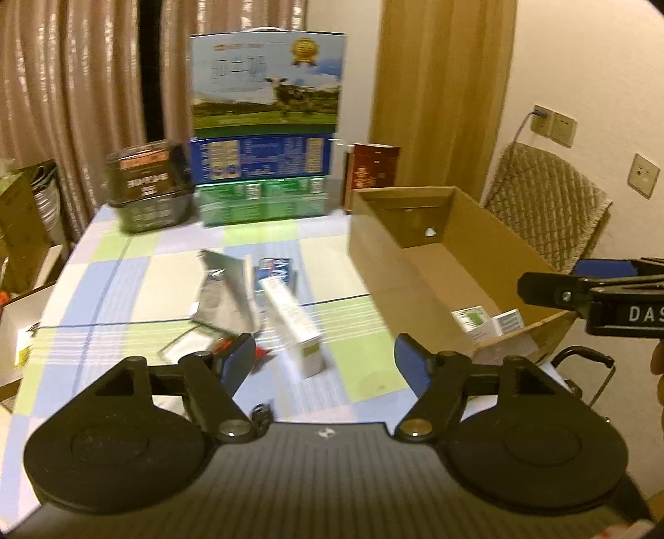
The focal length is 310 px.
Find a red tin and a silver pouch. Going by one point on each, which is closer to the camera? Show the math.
Red tin: at (371, 170), depth ≈ 58.8 cm
Silver pouch: at (221, 285), depth ≈ 38.2 cm
Comparison: 38.2 < 58.8
Answer: silver pouch
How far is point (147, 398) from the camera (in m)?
0.059
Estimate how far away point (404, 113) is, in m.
0.786
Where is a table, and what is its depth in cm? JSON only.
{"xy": [124, 265], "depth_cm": 47.5}
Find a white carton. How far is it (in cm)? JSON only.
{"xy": [296, 319], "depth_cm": 33.4}
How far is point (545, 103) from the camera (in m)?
0.613
